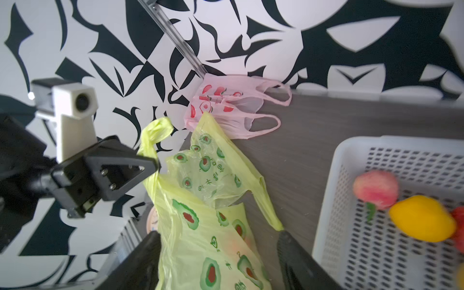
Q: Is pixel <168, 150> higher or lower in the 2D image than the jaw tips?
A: Pixel <168, 150> is higher in the 2D image.
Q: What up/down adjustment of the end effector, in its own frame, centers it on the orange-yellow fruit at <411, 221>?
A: For the arm to point straight at the orange-yellow fruit at <411, 221>, its up/down shift in the gripper frame is 12.1 centimeters down.
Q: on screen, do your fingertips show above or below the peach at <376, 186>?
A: In the frame, the fingertips are below the peach at <376, 186>.
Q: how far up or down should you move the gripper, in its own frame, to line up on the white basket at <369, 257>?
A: The gripper's vertical error to the white basket at <369, 257>, expressed in its own frame, is 21.9 centimeters down.
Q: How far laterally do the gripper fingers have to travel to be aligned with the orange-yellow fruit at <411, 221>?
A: Taken left-right from the claw, the orange-yellow fruit at <411, 221> is located 29.1 centimeters to the right.
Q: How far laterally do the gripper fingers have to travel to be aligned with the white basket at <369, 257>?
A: Taken left-right from the claw, the white basket is located 27.2 centimeters to the right.
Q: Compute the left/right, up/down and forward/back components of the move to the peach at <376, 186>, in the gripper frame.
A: Measured from the fingertips in the gripper's own frame, the peach at <376, 186> lies 26.8 centimeters to the right, 9.9 centimeters down and 16.6 centimeters forward.
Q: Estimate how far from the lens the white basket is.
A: The white basket appears at a camera distance of 30.2 centimeters.
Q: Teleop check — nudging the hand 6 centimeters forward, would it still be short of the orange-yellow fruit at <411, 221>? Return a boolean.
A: true
